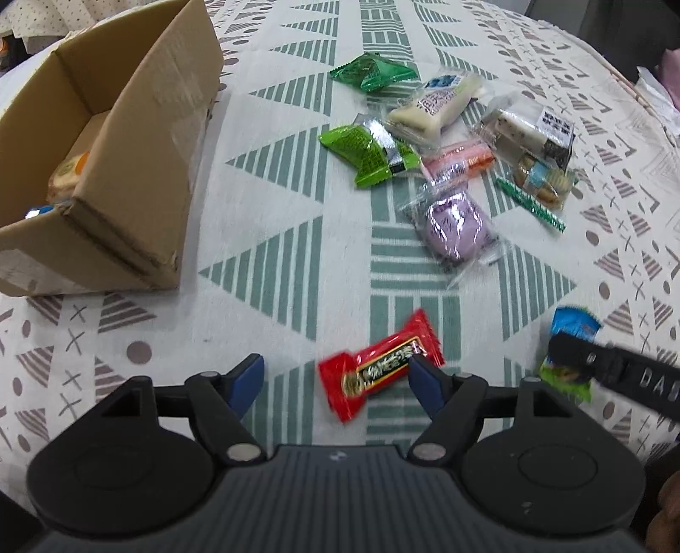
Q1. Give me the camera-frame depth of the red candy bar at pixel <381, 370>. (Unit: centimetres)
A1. 15.2 centimetres

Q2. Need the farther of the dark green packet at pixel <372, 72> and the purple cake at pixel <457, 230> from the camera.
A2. the dark green packet

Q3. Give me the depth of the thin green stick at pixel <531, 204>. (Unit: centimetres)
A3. 19.5 centimetres

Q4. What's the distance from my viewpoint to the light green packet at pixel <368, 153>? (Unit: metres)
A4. 0.178 metres

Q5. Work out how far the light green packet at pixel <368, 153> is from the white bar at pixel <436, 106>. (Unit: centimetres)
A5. 6.5 centimetres

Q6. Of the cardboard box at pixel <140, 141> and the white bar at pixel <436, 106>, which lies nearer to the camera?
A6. the cardboard box

